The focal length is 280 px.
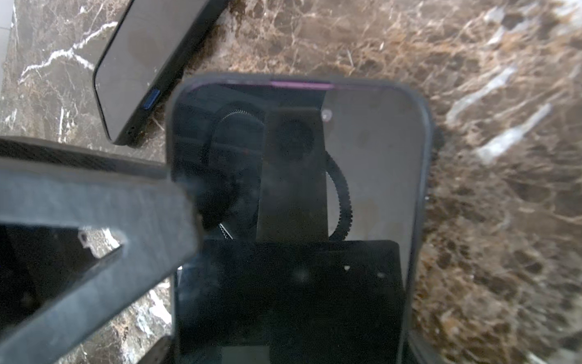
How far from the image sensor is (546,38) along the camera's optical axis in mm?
88

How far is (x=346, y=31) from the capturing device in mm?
124

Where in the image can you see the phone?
(292, 184)

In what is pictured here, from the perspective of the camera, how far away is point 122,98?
19.8 cm

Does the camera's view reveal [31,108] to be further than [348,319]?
Yes

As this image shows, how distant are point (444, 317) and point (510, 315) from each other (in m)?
0.019

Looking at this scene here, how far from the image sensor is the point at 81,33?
10.37 inches

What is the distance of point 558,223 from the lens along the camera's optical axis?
0.273 feet

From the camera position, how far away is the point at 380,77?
0.375 ft

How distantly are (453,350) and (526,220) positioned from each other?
4.7 cm

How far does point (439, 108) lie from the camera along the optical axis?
0.102 meters

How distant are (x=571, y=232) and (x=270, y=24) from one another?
0.145 m

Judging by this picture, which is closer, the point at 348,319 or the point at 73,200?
the point at 73,200

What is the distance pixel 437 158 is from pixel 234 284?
0.268ft

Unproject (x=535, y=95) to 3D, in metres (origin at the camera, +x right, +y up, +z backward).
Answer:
(0.078, 0.025, -0.088)

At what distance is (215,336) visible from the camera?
0.272 ft

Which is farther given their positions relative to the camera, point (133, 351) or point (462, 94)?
point (133, 351)

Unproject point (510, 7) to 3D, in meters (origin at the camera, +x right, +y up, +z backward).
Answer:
(0.073, 0.054, -0.094)
